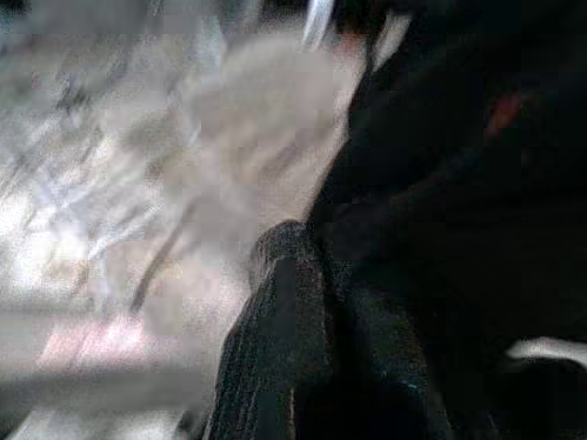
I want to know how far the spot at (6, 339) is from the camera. About 13.7 in.
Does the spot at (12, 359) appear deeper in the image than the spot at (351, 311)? Yes.
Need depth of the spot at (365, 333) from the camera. About 2.5 in.
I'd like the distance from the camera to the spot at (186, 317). About 41.6 in.
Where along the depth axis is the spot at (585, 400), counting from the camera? About 6.3 in.
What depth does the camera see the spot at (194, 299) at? About 42.8 in.
